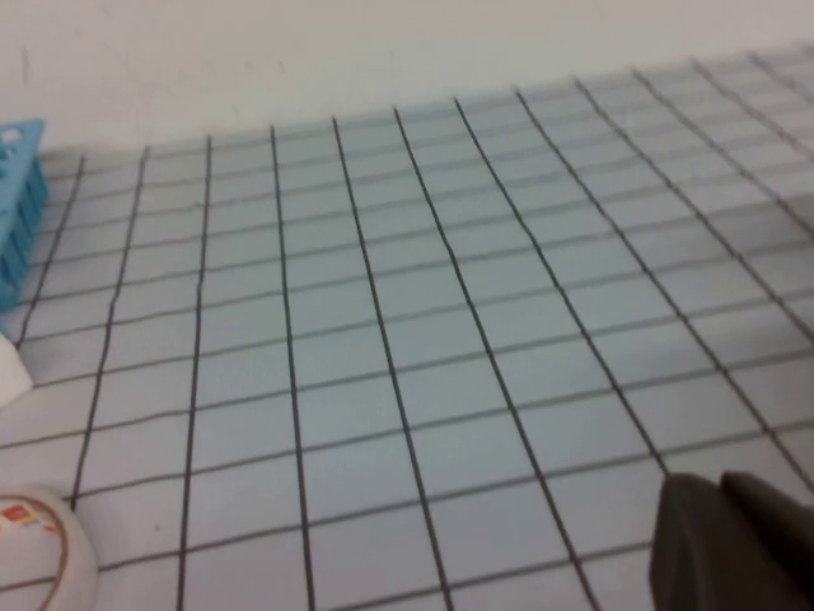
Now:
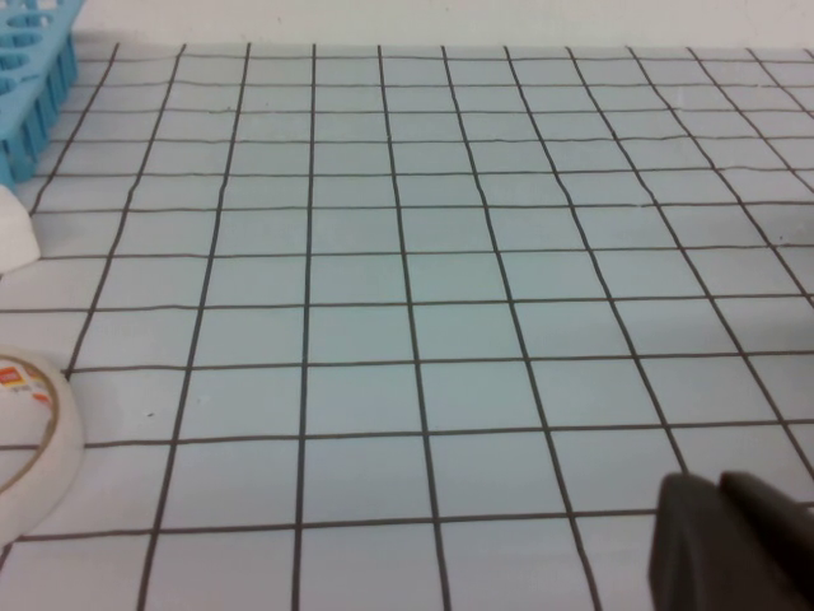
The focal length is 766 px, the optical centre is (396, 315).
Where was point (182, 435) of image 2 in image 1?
[190, 543]
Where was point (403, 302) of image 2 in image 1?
[386, 371]
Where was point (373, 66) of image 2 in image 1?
[330, 139]
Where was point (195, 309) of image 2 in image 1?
[187, 413]
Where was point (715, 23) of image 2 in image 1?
[652, 40]
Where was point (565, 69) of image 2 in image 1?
[515, 111]
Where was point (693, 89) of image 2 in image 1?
[641, 109]
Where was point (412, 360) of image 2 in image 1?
[402, 429]
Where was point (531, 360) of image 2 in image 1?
[516, 410]
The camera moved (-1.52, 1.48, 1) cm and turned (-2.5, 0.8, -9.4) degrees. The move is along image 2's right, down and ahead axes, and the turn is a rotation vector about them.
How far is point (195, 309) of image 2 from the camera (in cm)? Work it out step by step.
Match in image 1: (187, 413)
Lens distortion: small
Without the rotation = (187, 413) rotated by (2.5, -0.8, 9.4) degrees = (166, 343)
Shift in y = 343 - 309 = 34 px
Pixels from centre = 343 - 315 = 28 px
Depth = (focal length * move down - pixels from centre * move ahead) / shift = (766 * 1.48 - 28 * 1) / 34 = (1133.68 - 28) / 34 = 1105.68 / 34 = 32.5 cm
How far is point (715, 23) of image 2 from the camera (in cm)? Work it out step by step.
Match in image 1: (652, 40)
Lens distortion: small
Without the rotation = (652, 40) rotated by (2.5, -0.8, 9.4) degrees = (689, 49)
Shift in x = 689 - 715 = -26 px
Pixels from centre = 689 - 396 = 293 px
Depth = (focal length * move right - pixels from centre * move ahead) / shift = (766 * (-1.52) - 293 * 1) / (-26) = (-1164.32 - 293) / (-26) = -1457.32 / (-26) = 56.1 cm
